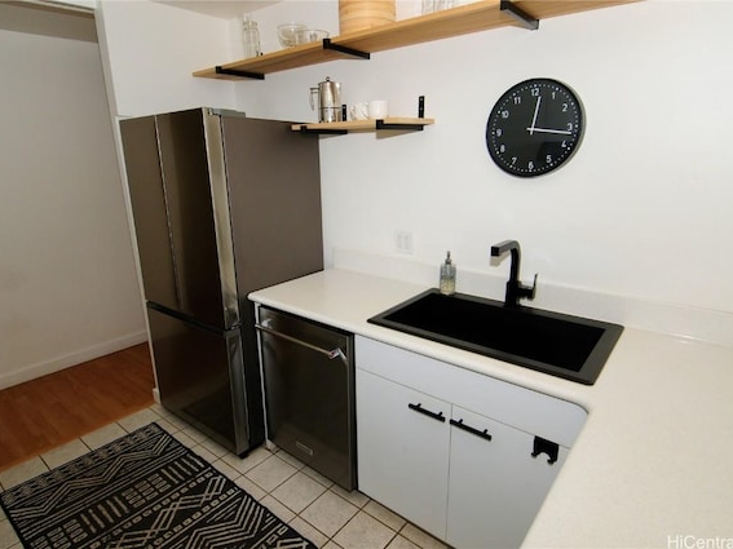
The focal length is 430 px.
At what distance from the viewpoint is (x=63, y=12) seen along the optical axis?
2.31m

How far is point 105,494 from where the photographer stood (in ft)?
6.44

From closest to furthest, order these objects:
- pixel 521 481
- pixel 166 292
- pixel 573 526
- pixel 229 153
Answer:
pixel 573 526 → pixel 521 481 → pixel 229 153 → pixel 166 292

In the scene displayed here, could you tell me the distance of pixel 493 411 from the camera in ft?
4.43

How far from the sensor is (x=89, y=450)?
2266mm

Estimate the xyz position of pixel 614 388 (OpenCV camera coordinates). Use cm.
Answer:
(67, 31, 118)

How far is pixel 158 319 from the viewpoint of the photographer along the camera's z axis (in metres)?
2.40

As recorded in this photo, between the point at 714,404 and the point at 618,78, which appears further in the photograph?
the point at 618,78

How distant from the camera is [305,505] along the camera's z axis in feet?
6.19

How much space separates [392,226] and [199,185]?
3.00ft

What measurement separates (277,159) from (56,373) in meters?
2.49

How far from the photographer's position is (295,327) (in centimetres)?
183

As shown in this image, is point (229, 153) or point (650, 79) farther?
point (229, 153)

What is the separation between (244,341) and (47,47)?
8.17 ft

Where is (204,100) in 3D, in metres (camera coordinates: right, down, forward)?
(-0.97, -1.05, 2.57)

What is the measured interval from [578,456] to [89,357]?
354cm

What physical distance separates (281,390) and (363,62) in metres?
1.62

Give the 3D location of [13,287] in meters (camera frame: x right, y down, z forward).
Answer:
(-2.39, 0.09, 2.86)

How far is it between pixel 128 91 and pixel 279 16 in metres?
0.90

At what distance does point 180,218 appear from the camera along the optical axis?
2014mm

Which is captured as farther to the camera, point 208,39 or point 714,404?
point 208,39

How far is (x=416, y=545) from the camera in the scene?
1.69 metres

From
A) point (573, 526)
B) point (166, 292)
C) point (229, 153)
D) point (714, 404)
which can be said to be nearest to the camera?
point (573, 526)
